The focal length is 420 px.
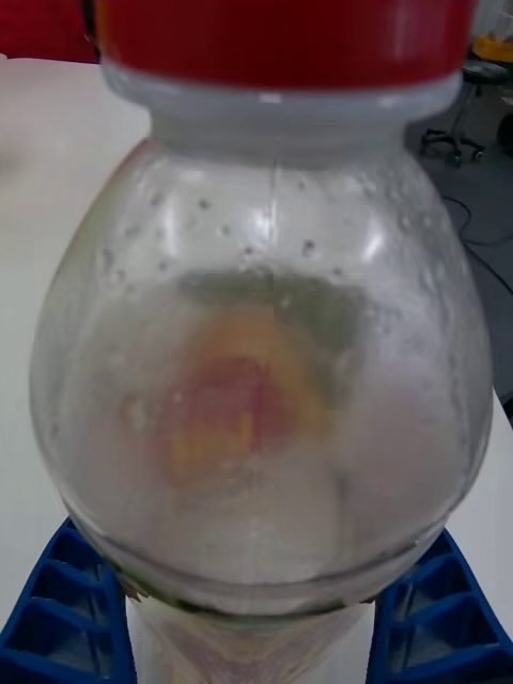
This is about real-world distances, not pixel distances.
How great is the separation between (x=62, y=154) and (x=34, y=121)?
0.364 ft

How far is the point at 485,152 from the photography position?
2.73 meters

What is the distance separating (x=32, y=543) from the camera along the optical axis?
181 millimetres

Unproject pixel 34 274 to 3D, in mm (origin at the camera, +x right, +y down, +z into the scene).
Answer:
(-162, -52, 308)

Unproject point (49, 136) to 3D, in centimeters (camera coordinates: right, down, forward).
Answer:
(-23.9, -24.3, 48.5)

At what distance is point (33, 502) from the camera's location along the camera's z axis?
7.62 inches

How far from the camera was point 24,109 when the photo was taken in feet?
1.77

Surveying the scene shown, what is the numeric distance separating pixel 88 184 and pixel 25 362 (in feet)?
0.76

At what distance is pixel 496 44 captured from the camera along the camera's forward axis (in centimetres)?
275.2

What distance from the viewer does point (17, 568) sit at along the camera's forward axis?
0.17 metres

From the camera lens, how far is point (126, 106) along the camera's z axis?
57.1 cm

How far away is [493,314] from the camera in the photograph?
5.627 feet

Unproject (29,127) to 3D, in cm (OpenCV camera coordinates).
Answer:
(-27.1, -26.0, 49.9)

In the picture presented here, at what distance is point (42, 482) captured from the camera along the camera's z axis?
20.0 cm
